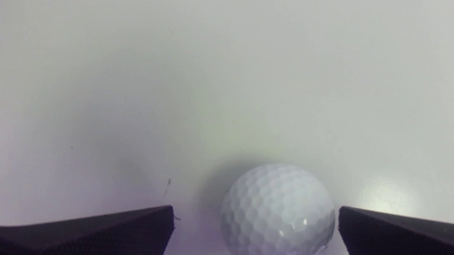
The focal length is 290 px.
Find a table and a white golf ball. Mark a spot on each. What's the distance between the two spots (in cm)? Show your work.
Table: pixel (271, 56), depth ≈ 14.0 cm
White golf ball: pixel (277, 219), depth ≈ 9.2 cm
Offset across the image ≈ 6.9 cm
Depth offset = 14.0 − 9.2 = 4.8 cm
Total distance = √(offset across the image² + depth offset²) = √(6.9² + 4.8²) = 8.4 cm
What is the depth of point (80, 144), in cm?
13.4
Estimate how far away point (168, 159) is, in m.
0.132
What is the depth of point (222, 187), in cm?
13.0
